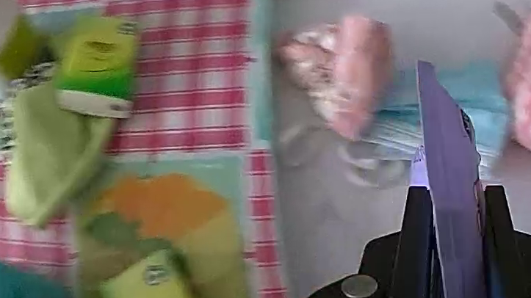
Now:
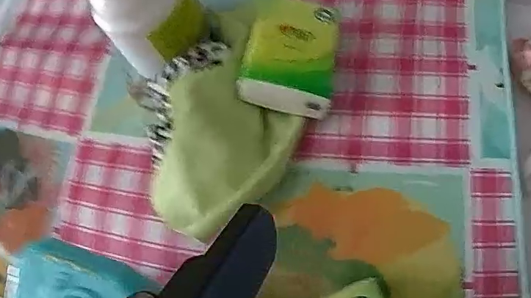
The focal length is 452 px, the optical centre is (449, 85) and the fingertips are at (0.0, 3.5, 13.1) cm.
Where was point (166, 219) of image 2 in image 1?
[19, 217]
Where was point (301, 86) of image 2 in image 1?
[105, 92]
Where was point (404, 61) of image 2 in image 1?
[196, 60]
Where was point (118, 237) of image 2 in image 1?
out of view
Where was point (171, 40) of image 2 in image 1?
[9, 63]
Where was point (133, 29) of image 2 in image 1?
out of view
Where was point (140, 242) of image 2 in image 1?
[6, 241]
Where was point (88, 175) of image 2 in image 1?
out of view
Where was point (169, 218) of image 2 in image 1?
[19, 215]
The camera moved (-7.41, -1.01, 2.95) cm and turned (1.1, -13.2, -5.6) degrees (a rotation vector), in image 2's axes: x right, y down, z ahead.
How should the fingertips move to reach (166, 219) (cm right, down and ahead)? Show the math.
Same point in image 1: (19, 217)
Lens distortion: too large to triangulate
Depth by eye ~ 18.2 cm
Right of the camera ~ -13.8 cm
Down from the camera ~ 6.6 cm
Offset = (right, down, depth) - fingertips = (-13.8, 6.6, 18.2) - (0.0, 3.5, 13.1) = (-13.8, 3.1, 5.1) cm
Would the fingertips close on that exact spot? no
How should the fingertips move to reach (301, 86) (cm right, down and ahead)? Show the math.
Same point in image 1: (105, 92)
Lens distortion: too large to triangulate
Depth by eye ~ 21.4 cm
Right of the camera ~ -7.3 cm
Down from the camera ~ 0.1 cm
Offset = (right, down, depth) - fingertips = (-7.3, 0.1, 21.4) - (0.0, 3.5, 13.1) = (-7.3, -3.4, 8.3) cm
Would the fingertips close on that exact spot? no
